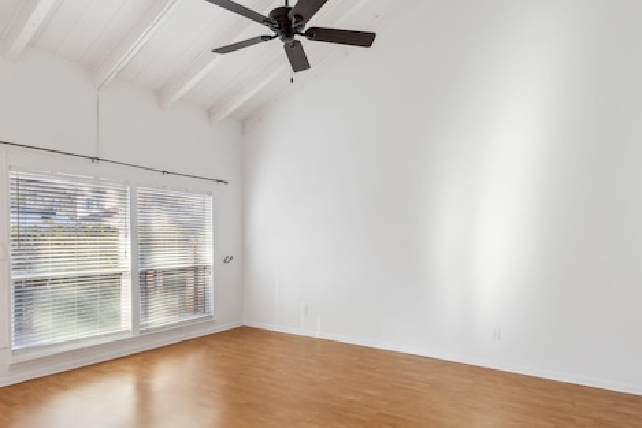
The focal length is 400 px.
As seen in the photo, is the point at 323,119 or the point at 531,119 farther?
the point at 323,119

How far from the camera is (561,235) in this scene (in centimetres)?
394

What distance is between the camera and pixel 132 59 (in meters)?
4.45

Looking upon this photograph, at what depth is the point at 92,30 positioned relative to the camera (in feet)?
12.8

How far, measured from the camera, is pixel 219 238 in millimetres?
5950

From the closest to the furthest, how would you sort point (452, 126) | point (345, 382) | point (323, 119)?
point (345, 382)
point (452, 126)
point (323, 119)

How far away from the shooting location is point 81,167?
4238 millimetres

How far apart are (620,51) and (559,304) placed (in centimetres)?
239

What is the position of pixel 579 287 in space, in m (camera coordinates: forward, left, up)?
(3.84, -2.45, -0.71)

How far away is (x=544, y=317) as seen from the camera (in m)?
3.98

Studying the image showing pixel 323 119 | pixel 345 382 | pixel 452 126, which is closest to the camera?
pixel 345 382

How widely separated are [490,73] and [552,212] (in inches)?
63.5

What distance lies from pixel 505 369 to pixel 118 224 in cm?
461

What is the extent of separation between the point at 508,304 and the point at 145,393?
3.66 meters

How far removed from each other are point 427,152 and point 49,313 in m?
4.51

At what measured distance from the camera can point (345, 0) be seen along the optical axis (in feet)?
14.7

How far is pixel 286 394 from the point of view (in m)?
3.44

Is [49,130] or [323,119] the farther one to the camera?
[323,119]

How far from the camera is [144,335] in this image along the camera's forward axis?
483 cm

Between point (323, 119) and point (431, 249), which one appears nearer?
point (431, 249)

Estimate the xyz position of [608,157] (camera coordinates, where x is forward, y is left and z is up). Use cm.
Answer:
(378, -263, 51)

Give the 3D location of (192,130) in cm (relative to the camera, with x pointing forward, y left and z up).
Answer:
(558, 183, 117)

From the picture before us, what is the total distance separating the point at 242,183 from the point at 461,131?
3.41 metres
